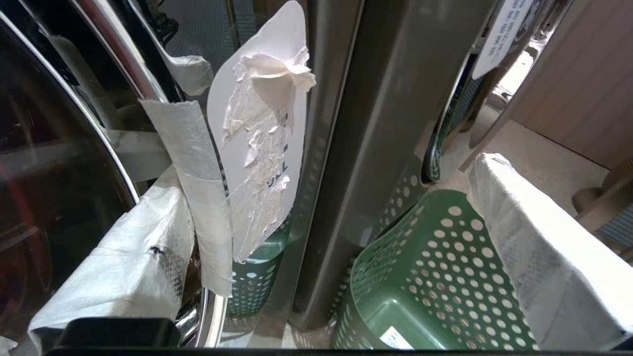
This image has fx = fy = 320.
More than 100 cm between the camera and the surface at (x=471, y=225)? No.
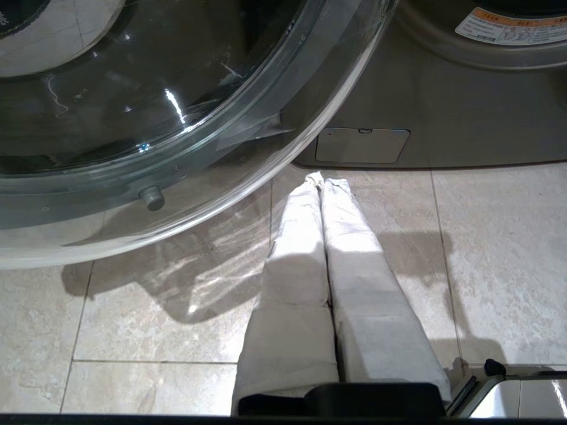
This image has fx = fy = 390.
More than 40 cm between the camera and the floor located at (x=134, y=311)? Yes.
